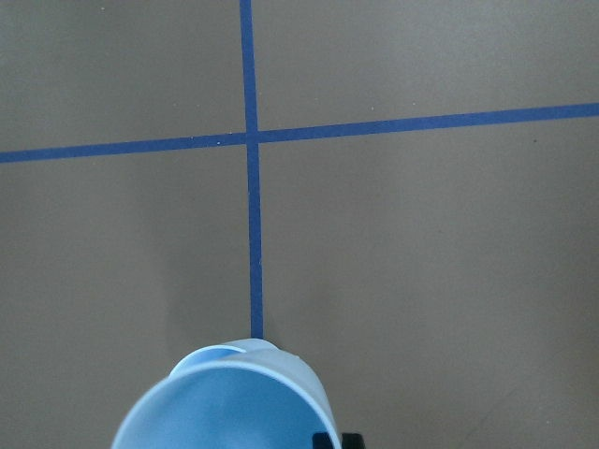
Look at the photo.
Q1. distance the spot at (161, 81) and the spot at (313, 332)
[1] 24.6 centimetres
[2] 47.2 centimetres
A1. 1

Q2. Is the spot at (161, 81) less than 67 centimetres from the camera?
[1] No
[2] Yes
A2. 2

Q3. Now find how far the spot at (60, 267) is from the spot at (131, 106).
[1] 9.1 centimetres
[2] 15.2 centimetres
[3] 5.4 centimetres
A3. 2

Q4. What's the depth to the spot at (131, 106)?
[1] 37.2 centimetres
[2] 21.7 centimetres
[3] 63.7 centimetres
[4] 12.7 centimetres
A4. 1

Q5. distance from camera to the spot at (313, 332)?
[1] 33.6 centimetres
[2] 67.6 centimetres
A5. 1

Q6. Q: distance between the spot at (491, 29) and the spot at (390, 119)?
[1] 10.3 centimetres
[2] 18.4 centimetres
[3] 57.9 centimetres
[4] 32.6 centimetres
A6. 1

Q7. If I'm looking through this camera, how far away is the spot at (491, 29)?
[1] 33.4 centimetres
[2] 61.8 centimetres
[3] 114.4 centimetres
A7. 1

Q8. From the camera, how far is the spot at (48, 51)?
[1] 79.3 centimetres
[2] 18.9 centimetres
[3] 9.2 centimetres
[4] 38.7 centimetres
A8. 4

